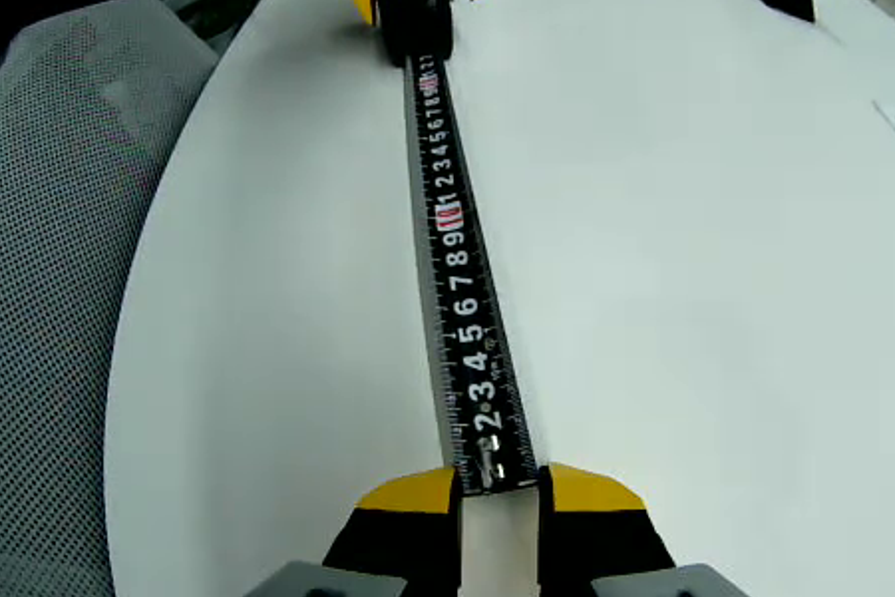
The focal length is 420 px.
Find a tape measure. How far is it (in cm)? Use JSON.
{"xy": [472, 371], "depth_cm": 13.3}
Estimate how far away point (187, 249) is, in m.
0.177
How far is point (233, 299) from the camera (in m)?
0.162
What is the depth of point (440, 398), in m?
0.141
